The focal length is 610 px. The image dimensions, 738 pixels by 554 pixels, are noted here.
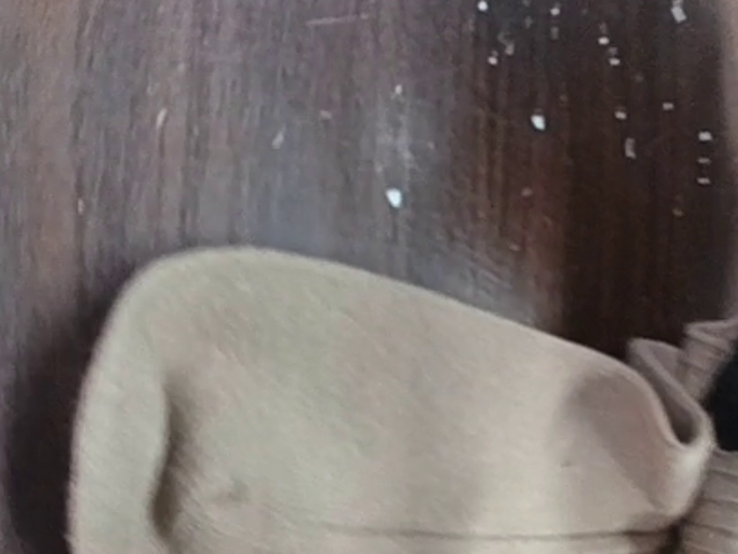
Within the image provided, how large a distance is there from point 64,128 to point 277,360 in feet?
0.177

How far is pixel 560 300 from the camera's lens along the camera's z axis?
132mm

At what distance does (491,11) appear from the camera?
129mm

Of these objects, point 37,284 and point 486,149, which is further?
point 486,149

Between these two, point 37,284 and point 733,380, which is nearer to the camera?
point 37,284

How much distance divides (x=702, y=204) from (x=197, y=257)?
137mm

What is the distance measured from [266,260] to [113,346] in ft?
0.094

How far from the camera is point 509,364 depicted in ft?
0.388

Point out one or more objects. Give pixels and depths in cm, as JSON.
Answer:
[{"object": "dark wooden desk", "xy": [200, 66], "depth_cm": 10.3}, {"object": "tan sock", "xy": [384, 467], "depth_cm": 10.6}]

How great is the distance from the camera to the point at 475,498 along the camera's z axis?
0.113 meters

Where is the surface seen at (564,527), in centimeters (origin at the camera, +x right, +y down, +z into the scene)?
(4.3, 5.5, 12.2)

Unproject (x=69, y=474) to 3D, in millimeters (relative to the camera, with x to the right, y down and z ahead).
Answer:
(-50, 31, 90)

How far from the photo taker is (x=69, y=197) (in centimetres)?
9.3

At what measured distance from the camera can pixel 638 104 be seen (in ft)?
0.484

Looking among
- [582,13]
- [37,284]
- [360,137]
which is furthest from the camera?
[582,13]

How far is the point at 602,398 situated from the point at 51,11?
0.436 feet

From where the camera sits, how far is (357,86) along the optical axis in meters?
0.115

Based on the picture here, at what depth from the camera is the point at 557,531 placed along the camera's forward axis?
0.399 ft
